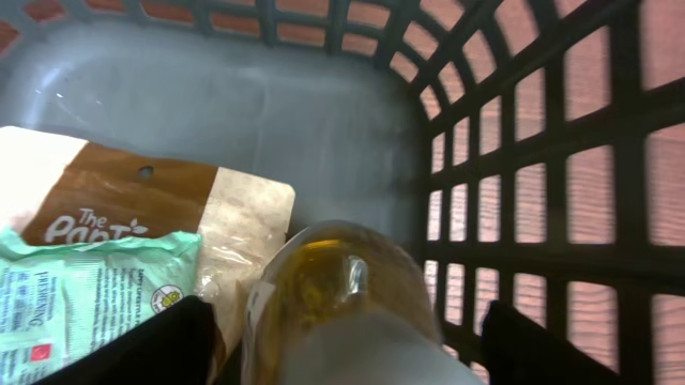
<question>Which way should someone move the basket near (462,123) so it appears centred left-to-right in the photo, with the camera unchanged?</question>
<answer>Left.</answer>
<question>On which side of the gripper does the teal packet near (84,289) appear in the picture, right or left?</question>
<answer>Left.</answer>
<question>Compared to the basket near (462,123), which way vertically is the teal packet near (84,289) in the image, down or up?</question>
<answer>Down.</answer>
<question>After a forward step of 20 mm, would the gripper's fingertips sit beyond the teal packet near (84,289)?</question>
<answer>No.</answer>
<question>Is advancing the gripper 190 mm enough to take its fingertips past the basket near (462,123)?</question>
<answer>Yes.</answer>
